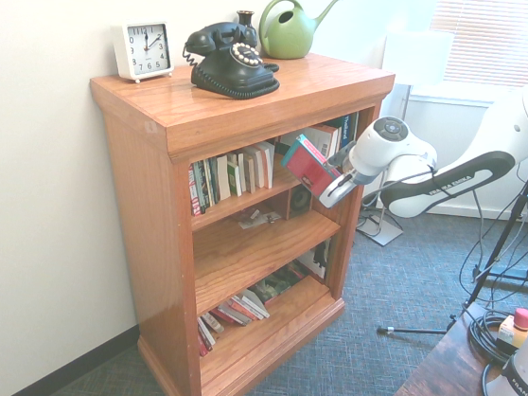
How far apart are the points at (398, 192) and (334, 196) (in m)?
0.171
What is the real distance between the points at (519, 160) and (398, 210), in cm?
22.5
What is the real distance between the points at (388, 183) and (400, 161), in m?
0.057
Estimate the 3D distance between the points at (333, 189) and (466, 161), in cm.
29.0
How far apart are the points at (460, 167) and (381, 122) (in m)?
0.179
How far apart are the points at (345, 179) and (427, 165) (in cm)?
17.9
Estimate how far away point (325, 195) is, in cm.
91.3
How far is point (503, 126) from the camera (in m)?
0.632
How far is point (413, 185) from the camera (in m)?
0.744
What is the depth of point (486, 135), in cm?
65.1
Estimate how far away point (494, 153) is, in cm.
63.7
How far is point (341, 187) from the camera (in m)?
0.898
